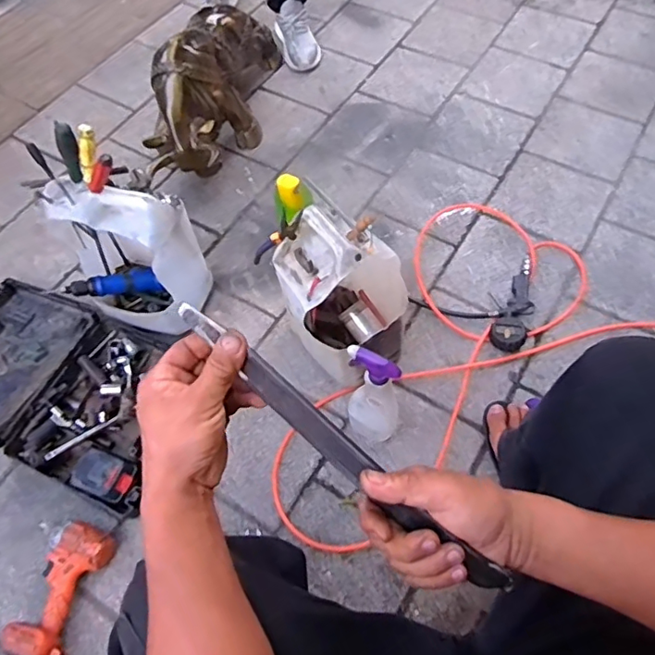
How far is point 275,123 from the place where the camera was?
152.2 cm

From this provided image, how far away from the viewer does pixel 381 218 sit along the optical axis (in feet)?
4.435

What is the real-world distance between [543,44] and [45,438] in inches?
67.14

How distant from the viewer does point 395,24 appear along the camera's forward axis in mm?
1758

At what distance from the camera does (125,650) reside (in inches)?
19.13

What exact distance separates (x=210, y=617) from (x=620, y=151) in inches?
57.41

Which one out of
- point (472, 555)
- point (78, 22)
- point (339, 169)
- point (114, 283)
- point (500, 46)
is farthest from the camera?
point (78, 22)

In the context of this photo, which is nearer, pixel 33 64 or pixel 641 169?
pixel 641 169

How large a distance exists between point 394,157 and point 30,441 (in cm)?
106.7

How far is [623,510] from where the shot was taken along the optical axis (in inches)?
24.03

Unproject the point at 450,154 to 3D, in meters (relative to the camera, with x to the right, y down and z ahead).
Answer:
(0.318, -0.448, 1.433)

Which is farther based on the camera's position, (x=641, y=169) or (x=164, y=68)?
(x=641, y=169)

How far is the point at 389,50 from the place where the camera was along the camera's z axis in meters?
1.683

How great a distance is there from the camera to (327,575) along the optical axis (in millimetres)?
959

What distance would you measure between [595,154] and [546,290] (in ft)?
1.534

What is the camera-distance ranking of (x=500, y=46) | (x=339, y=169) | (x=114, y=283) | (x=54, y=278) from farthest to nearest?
(x=500, y=46)
(x=339, y=169)
(x=54, y=278)
(x=114, y=283)

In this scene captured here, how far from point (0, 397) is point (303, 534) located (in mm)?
671

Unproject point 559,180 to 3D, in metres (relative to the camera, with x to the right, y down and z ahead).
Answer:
(0.578, -0.365, 1.375)

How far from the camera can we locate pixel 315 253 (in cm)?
95.0

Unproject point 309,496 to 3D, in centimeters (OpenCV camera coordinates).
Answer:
(-3.3, 31.3, 102.2)

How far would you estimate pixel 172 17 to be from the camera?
1768 mm

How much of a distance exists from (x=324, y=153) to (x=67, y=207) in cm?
71.5

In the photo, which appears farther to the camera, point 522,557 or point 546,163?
point 546,163
